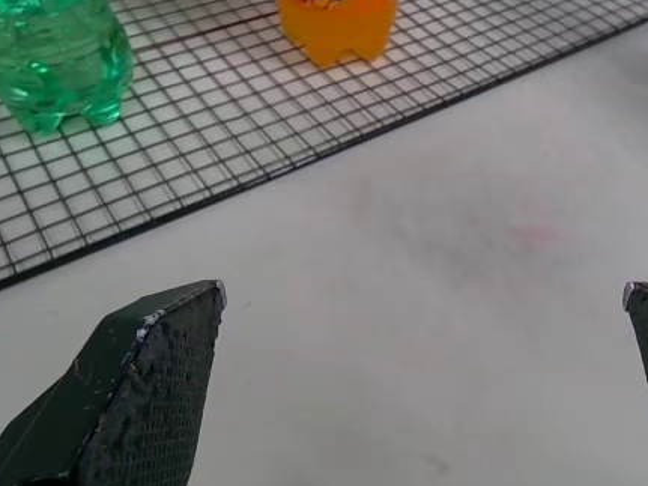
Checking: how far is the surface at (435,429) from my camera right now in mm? 193 mm
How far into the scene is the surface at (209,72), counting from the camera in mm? 319 mm
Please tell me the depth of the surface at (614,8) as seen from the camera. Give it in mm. 375 mm
